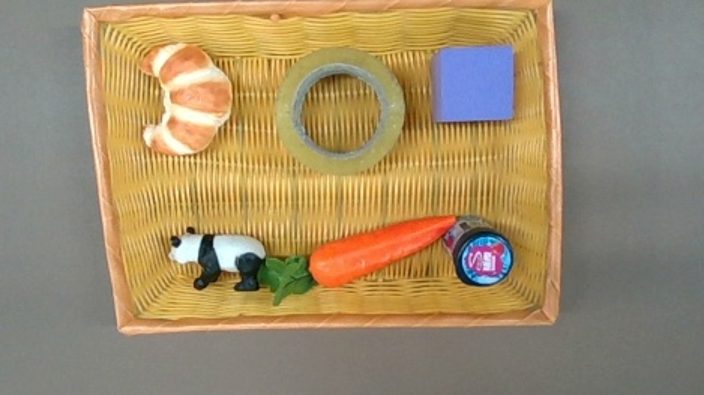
the tape_width - 4 in
the basket est. width - 11 in
point-to-point distance the basket near (494, 171)–the tape near (332, 60) - 7 in
object length the basket - 16 in
